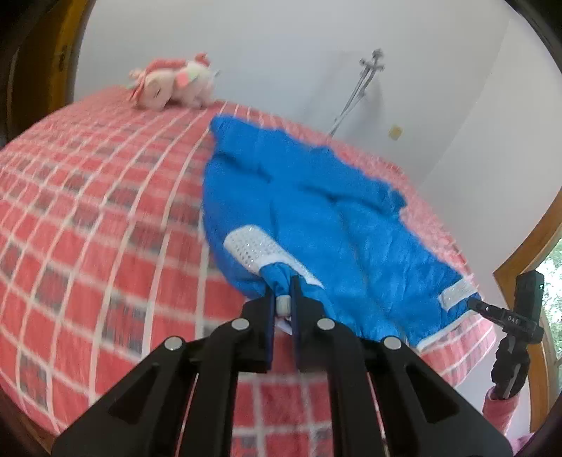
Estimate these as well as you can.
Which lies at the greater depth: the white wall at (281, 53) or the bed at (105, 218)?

The white wall

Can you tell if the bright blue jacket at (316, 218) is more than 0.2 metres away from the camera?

Yes

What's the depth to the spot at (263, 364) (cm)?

About 6.2 centimetres

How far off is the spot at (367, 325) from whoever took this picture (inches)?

About 8.3 inches

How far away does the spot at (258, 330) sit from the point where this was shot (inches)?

About 2.9 inches

